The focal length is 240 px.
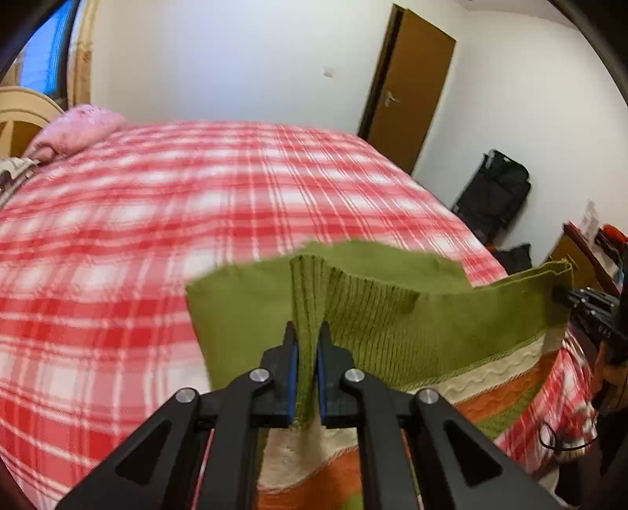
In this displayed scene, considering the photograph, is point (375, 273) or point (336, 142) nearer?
point (375, 273)

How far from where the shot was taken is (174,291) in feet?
0.89

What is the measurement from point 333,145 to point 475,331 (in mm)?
946

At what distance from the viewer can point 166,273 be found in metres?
0.29

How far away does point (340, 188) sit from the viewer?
1.922 ft

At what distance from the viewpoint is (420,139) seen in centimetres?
226.7

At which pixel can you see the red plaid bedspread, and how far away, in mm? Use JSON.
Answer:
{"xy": [137, 255], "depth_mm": 299}

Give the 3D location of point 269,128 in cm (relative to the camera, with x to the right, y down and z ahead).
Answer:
(-18.2, -68.6, 103.6)

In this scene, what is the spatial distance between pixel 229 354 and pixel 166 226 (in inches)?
10.43

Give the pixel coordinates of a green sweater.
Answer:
(431, 325)

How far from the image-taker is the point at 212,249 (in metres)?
0.34

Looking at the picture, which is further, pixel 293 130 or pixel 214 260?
pixel 293 130

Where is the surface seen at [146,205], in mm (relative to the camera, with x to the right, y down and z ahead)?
(-318, -124, 391)

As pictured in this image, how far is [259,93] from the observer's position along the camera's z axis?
1.65 meters

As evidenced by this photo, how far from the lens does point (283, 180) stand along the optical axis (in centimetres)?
55.5

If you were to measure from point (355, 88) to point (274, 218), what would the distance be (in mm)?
2207

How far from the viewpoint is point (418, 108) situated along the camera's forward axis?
196.0 centimetres

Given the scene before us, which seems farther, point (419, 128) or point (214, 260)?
point (419, 128)

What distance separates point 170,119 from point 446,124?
110.16 inches
